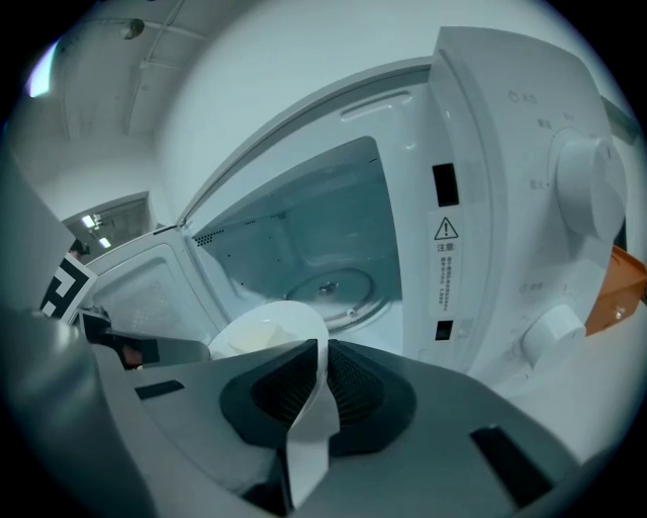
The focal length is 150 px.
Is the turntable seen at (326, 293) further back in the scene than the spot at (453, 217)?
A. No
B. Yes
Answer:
B. Yes
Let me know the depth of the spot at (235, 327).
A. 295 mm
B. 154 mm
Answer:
B. 154 mm
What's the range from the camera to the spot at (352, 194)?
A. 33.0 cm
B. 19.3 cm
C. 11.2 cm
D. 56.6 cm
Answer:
A. 33.0 cm
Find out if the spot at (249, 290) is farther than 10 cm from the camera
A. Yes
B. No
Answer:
A. Yes
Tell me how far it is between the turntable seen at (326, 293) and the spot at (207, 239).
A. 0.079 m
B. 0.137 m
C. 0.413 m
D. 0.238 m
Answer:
D. 0.238 m
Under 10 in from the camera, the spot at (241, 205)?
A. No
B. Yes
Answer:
B. Yes
